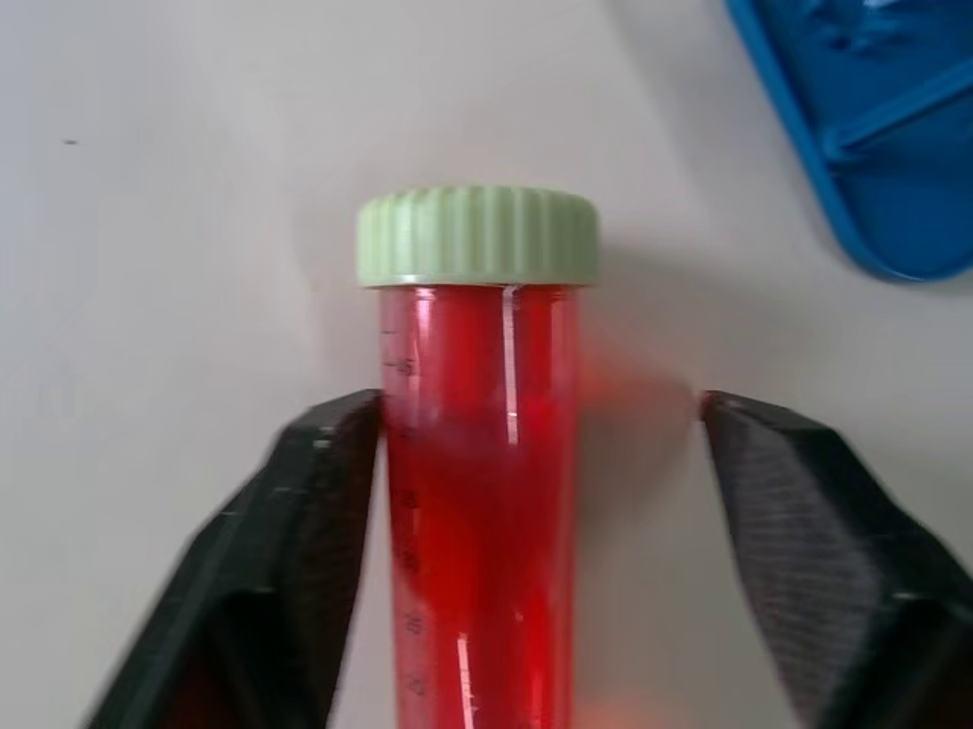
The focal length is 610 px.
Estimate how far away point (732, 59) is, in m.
0.107
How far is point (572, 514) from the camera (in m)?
0.100
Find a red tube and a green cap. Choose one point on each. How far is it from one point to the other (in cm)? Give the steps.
Red tube: at (481, 357), depth ~ 8.6 cm
Green cap: at (437, 234), depth ~ 8.1 cm
Offset across the image ~ 1.7 cm
Depth offset = 8.6 - 8.1 = 0.5 cm
Distance = sqrt(offset across the image**2 + depth offset**2) = sqrt(1.7**2 + 0.5**2) = 1.8 cm
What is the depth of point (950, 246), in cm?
10.6
